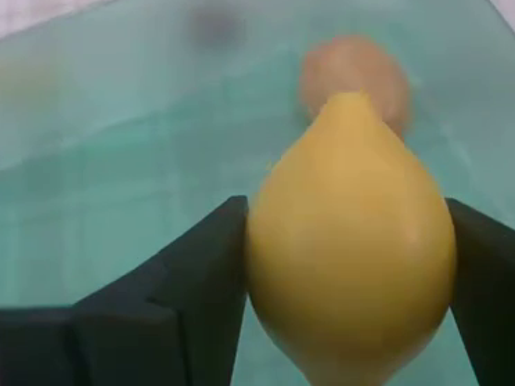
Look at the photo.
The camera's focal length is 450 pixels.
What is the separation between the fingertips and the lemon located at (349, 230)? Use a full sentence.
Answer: Measured from the fingertips, the lemon located at (349, 230) is 1.1 inches away.
